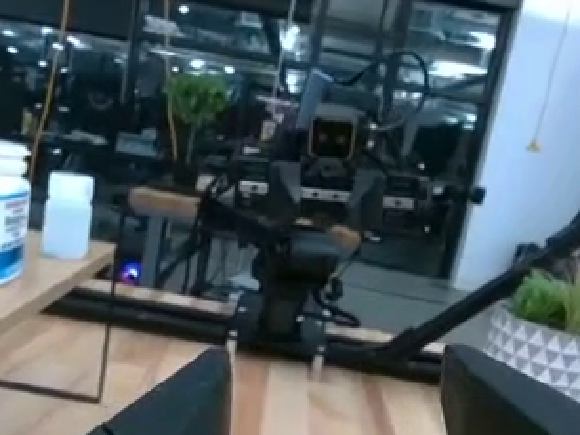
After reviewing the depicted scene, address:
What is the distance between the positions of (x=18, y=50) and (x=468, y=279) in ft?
10.78

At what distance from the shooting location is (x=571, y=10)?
4.12 m

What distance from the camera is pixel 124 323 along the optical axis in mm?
762

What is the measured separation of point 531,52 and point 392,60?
97.7cm

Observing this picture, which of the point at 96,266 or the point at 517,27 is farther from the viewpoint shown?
the point at 517,27

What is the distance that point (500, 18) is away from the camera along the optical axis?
13.451 ft

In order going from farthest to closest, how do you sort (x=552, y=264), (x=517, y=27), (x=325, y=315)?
(x=517, y=27) → (x=325, y=315) → (x=552, y=264)

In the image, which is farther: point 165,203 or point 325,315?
point 165,203

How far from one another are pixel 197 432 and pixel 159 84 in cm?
389.0

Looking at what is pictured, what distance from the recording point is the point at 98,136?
3.82m

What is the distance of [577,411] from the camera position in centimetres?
7.7

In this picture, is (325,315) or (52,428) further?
(325,315)

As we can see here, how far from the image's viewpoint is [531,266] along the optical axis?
739mm

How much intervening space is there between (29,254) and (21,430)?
147 mm

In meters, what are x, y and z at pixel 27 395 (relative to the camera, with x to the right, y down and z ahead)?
(-0.235, 0.160, 0.536)

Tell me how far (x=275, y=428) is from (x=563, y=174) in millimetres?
4110

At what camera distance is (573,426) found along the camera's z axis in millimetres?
72

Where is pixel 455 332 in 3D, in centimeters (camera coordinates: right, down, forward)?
(21.6, 15.3, 80.7)

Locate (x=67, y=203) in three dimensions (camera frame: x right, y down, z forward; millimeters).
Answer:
(-164, -10, 454)

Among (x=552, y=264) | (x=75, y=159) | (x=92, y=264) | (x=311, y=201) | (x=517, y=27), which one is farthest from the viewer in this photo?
(x=517, y=27)

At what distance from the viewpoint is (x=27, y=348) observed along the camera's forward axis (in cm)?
64.0

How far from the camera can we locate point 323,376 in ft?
2.36

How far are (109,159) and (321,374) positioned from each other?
125.98 inches
